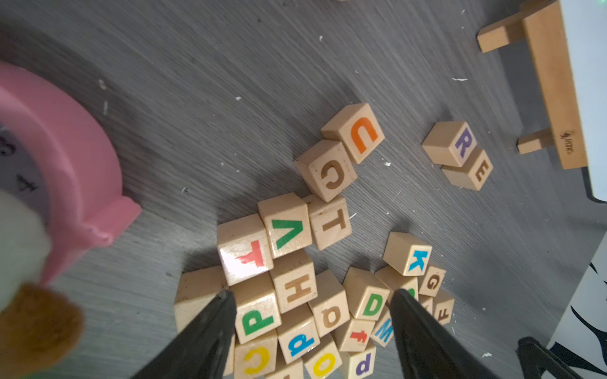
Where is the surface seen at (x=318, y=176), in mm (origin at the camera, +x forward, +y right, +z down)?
(140, 7, -4)

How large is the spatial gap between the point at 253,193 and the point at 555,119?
309 mm

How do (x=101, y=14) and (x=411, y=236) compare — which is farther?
(x=411, y=236)

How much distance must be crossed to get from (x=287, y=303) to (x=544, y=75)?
0.290 metres

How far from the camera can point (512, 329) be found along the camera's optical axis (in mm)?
400

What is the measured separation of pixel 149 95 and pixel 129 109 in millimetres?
13

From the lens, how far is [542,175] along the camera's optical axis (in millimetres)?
333

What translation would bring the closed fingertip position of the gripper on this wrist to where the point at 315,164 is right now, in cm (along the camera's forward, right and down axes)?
(4.2, 0.5, -6.2)

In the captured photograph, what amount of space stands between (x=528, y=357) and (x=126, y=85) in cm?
36.9

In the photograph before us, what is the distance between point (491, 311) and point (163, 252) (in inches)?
18.71

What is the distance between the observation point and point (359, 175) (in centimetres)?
19.0

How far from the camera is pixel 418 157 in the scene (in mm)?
215

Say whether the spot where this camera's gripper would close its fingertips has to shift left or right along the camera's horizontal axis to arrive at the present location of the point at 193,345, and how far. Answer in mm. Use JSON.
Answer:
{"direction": "left", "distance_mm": 39}

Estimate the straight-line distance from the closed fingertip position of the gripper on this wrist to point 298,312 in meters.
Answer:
0.081

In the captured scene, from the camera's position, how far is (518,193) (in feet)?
1.021

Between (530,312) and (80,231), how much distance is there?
2.204ft

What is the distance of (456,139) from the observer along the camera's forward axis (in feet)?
0.617

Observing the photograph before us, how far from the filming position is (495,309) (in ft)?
1.161

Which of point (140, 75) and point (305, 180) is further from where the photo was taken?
point (305, 180)

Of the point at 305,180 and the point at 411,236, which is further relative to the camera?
the point at 411,236

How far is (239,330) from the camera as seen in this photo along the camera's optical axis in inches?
5.36

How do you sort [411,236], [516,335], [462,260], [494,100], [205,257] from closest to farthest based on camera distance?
[205,257]
[411,236]
[494,100]
[462,260]
[516,335]

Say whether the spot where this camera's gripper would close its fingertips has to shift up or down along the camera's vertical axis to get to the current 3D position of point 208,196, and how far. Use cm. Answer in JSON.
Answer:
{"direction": "up", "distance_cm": 4.2}

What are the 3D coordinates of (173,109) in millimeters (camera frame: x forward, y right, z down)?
(126, -80, -41)

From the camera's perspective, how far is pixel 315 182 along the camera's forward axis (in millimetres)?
140

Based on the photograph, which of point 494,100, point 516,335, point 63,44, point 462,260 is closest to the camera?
point 63,44

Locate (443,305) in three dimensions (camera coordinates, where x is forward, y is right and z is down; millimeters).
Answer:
(229, 146, 124)
